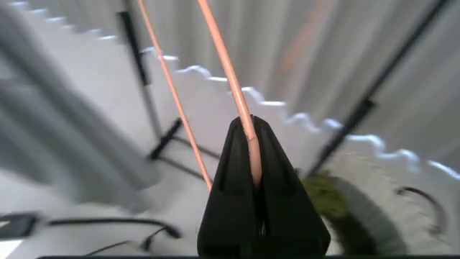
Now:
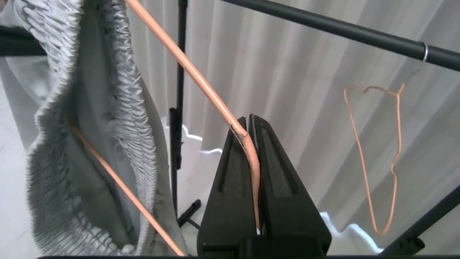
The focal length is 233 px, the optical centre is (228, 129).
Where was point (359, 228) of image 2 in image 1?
[333, 121]
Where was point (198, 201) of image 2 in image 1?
[179, 118]
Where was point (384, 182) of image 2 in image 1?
[355, 72]
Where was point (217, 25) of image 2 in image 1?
out of view
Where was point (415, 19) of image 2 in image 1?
out of view
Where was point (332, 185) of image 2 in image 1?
[307, 84]
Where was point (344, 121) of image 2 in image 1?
[316, 12]
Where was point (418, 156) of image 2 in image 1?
[389, 38]
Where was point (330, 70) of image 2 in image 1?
out of view
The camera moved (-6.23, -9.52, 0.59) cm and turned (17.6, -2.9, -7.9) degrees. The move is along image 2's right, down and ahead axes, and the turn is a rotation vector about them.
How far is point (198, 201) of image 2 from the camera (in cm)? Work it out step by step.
In image 1: (179, 118)
Lens distortion: small
Without the rotation = (179, 118) rotated by (-17.6, 2.9, 7.9) degrees = (187, 184)
Shift in y = 184 - 201 = -17 px
Pixels from centre = 184 - 129 = 55 px
Depth = (focal length × move down - pixels from centre × move ahead) / shift = (233 × (-9.52) - 55 × 0.59) / (-17) = (-2218.16 - 32.45) / (-17) = -2250.61 / (-17) = 132.4 cm
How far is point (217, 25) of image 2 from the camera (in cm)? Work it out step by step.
In image 1: out of view, so can't triangulate
Estimated depth ≈ 121.8 cm
